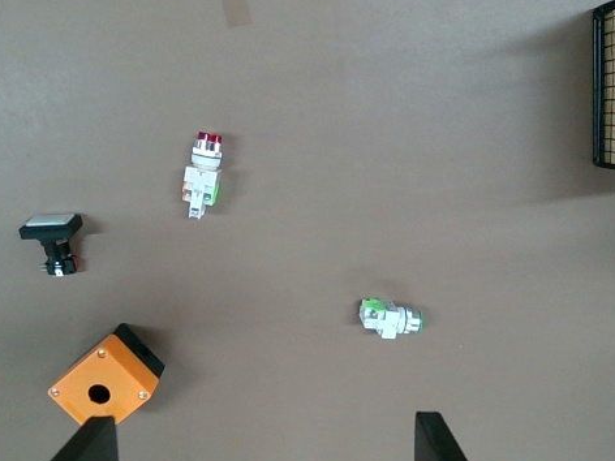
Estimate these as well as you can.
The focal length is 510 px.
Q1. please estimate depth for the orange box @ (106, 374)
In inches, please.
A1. 19.0 inches

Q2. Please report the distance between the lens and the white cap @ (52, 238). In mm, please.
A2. 486 millimetres

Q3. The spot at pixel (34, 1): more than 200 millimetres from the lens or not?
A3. yes

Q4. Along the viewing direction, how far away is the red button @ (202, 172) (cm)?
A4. 48.4 centimetres

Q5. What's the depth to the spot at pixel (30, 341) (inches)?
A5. 21.5 inches

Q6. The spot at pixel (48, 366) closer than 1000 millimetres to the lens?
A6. yes

